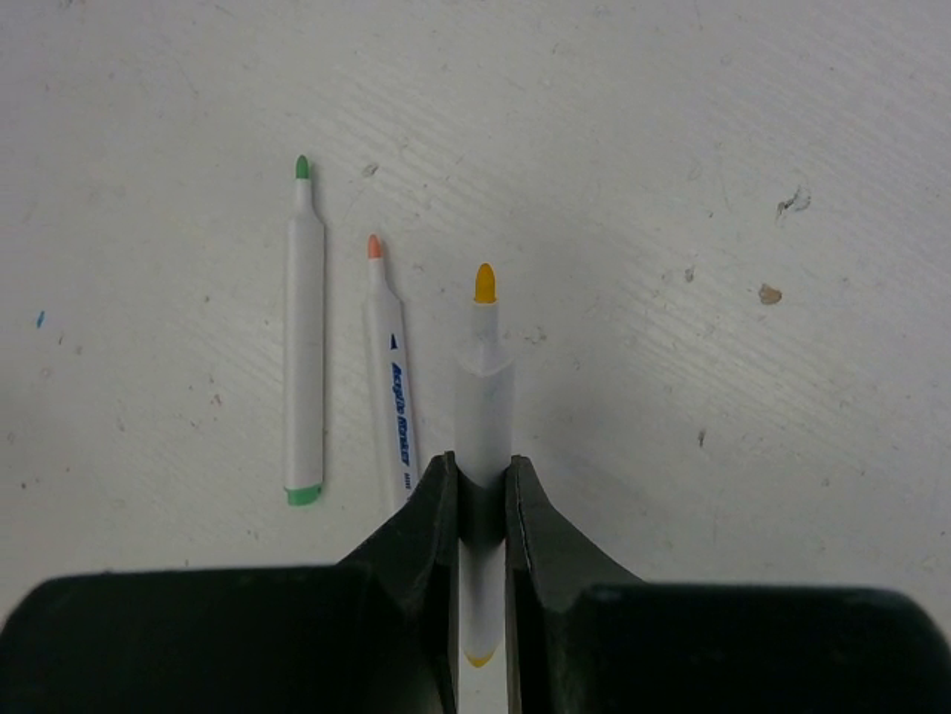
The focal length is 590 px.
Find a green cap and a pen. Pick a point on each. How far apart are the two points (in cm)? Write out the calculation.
Green cap: at (299, 497), depth ≈ 19.1 cm
Pen: at (305, 231), depth ≈ 18.2 cm
Offset across the image ≈ 8.5 cm
Depth offset = 19.1 − 18.2 = 0.9 cm
Straight-line distance = √(offset across the image² + depth offset²) = √(8.5² + 0.9²) = 8.5 cm
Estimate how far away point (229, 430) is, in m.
0.202
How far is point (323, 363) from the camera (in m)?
0.192
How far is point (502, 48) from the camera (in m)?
0.174
